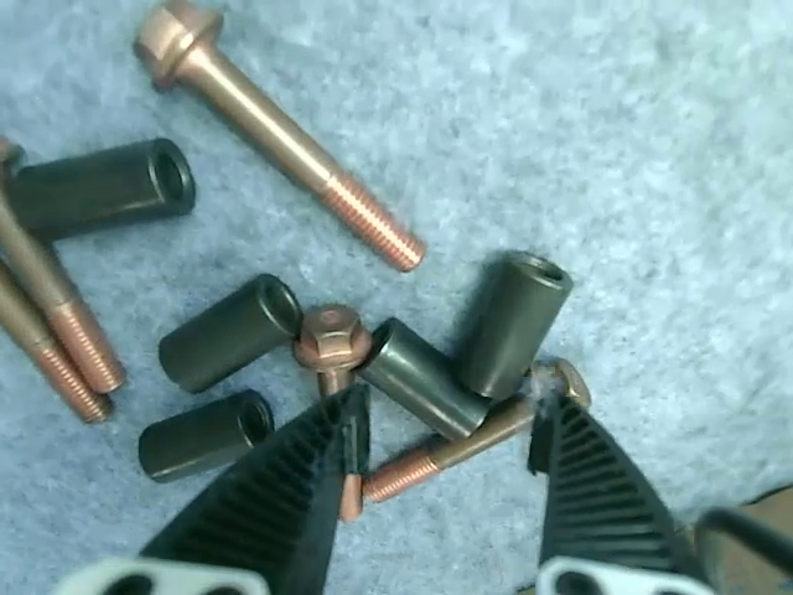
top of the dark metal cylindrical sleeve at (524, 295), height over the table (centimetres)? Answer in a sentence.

Its top is 1.6 centimetres up.

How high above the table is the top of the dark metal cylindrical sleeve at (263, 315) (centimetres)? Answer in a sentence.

Its top is 1.6 centimetres up.

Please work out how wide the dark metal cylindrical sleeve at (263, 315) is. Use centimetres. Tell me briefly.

Somewhere near 1.7 centimetres.

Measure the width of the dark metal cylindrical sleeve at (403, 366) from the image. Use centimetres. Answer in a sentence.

It's about 1.7 centimetres across.

